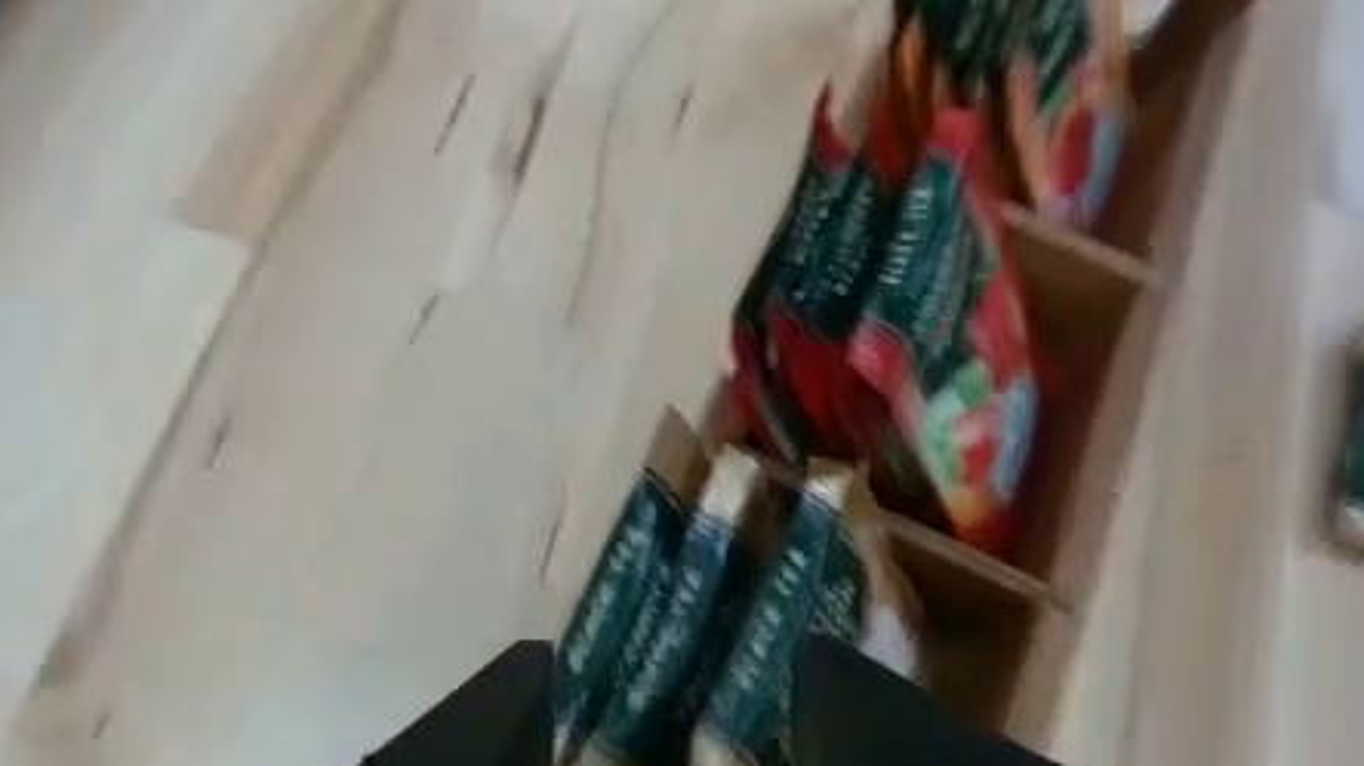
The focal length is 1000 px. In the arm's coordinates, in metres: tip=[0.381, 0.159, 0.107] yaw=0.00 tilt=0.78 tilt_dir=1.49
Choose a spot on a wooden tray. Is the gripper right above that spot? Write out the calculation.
Wooden tray: at (1045, 579)
Spot straight below the gripper: (635, 761)
Offset right in the picture ≈ 0.079 m
Offset up in the picture ≈ 0.038 m
Picture right, in the arm's axes = (cos(yaw), sin(yaw)) = (cos(0.00), sin(0.00)) = (1.000, 0.000)
Picture up, in the arm's axes = (-sin(yaw), cos(yaw)) = (0.000, 1.000)
Move = offset right · picture right + offset up · picture up = 0.079 · (1.000, 0.000) + 0.038 · (0.000, 1.000) = (0.079, 0.038) m
New position = tip + move = (0.381, 0.159) + (0.079, 0.038) = (0.460, 0.197) m
Distance to move = √(0.079² + 0.038²) = 0.088 m
Lined up (within 0.02 m)? 0.088 ≥ 0.02, so no
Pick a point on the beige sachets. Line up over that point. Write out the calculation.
Beige sachets: at (722, 675)
Spot straight below the gripper: (635, 761)
Offset right in the picture ≈ 0.013 m
Offset up in the picture ≈ 0.013 m
Picture right, in the arm's axes = (cos(yaw), sin(yaw)) = (cos(0.00), sin(0.00)) = (1.000, 0.000)
Picture up, in the arm's axes = (-sin(yaw), cos(yaw)) = (0.000, 1.000)
Move = offset right · picture right + offset up · picture up = 0.013 · (1.000, 0.000) + 0.013 · (0.000, 1.000) = (0.013, 0.013) m
New position = tip + move = (0.381, 0.159) + (0.013, 0.013) = (0.394, 0.172) m
Distance to move = √(0.013² + 0.013²) = 0.018 m
Lined up before moving (within 0.02 m)? 0.018 < 0.02, so yes
